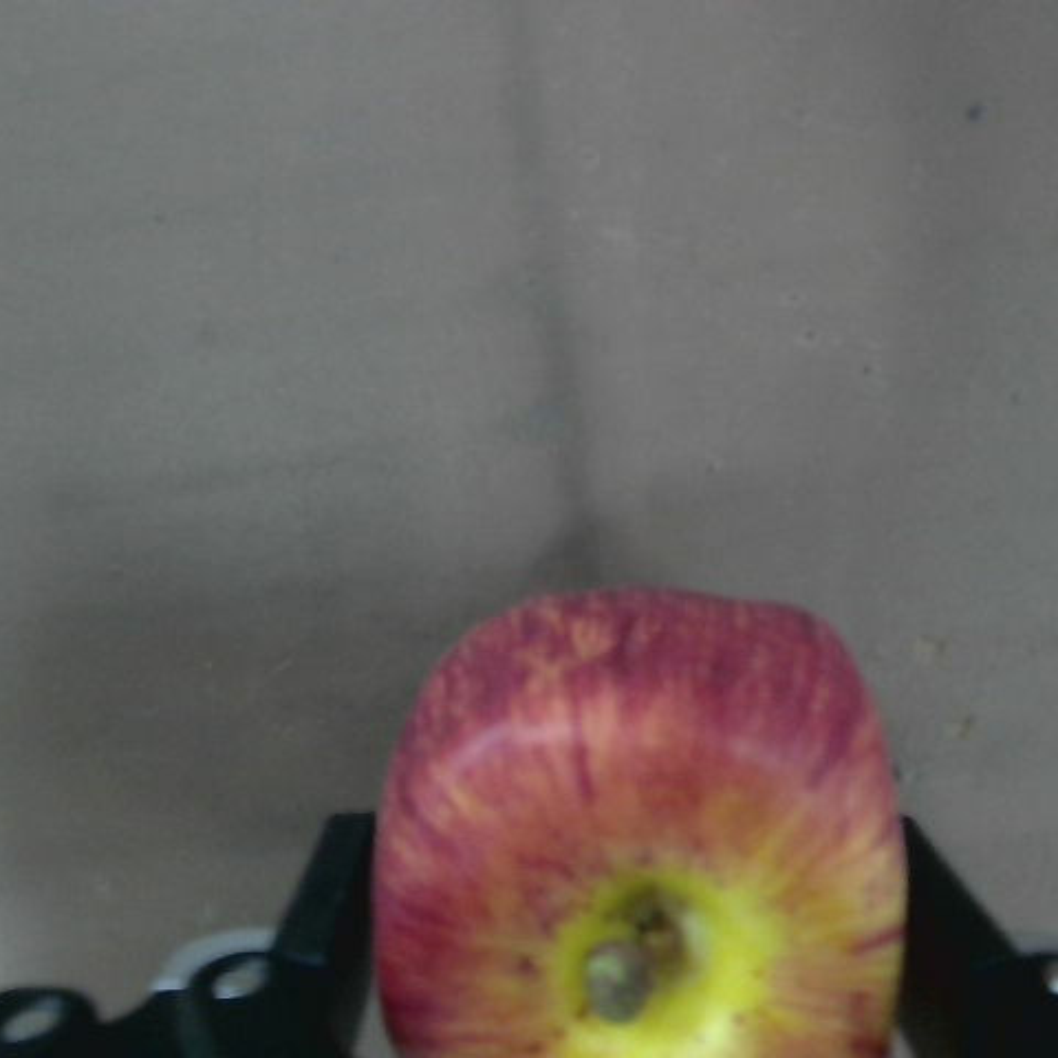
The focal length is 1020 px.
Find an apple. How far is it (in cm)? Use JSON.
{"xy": [640, 838], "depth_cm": 11.1}
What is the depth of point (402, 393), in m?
0.19
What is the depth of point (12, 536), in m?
0.20
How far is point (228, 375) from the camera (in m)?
0.19
